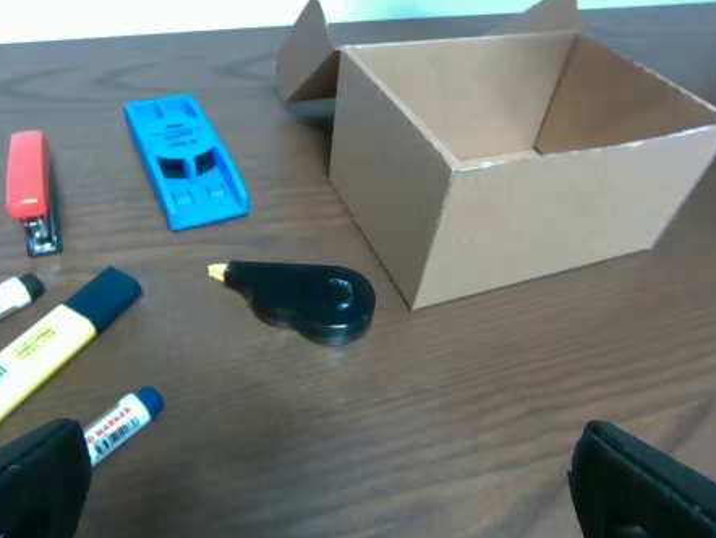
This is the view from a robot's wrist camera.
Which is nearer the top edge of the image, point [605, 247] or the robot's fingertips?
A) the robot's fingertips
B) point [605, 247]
B

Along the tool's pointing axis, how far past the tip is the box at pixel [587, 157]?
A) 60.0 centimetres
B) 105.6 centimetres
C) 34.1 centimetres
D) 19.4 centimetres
D

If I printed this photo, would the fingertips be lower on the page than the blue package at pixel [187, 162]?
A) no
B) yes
B

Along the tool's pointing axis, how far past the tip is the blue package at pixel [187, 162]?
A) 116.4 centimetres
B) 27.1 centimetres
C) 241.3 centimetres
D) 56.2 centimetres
B

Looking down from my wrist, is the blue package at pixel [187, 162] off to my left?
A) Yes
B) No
A

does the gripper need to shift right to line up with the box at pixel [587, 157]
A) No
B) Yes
B

